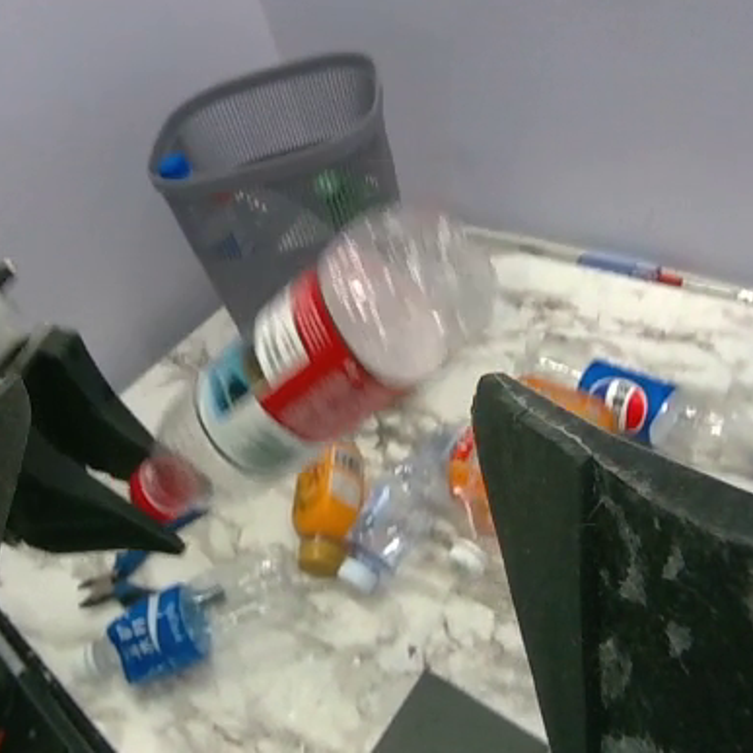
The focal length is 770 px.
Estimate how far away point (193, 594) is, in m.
0.67
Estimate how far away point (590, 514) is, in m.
0.09
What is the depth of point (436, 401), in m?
0.81
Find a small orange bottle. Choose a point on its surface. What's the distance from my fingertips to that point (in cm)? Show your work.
Where the fingertips would meet: pixel (246, 392), depth ≈ 14.9 cm
Small orange bottle: pixel (329, 499), depth ≈ 68.2 cm
Ahead = object depth − fingertip depth = 68.2 − 14.9 = 53.3 cm
Right of the fingertips ≈ 5.3 cm
Down from the fingertips ≈ 16.6 cm
Straight-line distance = √(ahead² + right² + down²) = √(53.3² + 5.3² + 16.6²) = 56.1 cm
